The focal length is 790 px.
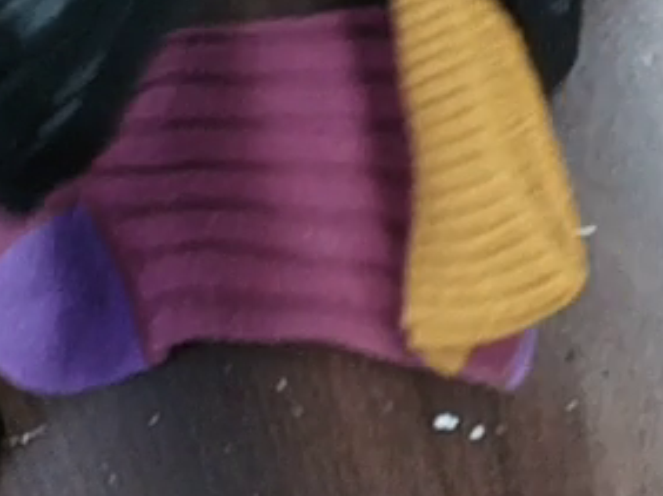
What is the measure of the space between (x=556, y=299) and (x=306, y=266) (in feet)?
0.247

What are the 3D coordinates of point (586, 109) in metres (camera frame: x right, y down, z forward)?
(0.054, -0.030, 0.162)

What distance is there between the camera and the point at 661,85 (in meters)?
0.156

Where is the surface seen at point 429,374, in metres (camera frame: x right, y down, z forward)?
(0.021, 0.028, 0.172)

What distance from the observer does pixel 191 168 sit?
0.605ft

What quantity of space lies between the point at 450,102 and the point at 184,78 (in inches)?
3.51

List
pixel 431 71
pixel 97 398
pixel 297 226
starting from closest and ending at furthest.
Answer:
pixel 431 71
pixel 297 226
pixel 97 398

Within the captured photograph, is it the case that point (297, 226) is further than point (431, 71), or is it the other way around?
point (297, 226)

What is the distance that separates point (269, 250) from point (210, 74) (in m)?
0.045

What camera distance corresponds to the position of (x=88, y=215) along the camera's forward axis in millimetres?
191

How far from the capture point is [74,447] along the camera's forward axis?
0.660ft

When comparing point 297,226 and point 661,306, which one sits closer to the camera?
point 661,306

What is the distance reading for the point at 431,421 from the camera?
0.172 meters

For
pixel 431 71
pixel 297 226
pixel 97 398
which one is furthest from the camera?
pixel 97 398

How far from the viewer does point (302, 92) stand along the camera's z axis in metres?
0.179

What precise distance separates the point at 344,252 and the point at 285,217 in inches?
0.62

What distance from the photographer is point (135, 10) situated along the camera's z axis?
6.6 cm

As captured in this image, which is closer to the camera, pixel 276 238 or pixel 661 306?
pixel 661 306

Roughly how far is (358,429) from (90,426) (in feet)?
0.239

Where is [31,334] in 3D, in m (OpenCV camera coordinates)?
(-0.074, 0.022, 0.188)

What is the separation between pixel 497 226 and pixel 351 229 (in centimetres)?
6.4

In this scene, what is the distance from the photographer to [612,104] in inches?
6.29

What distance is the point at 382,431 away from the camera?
0.175m
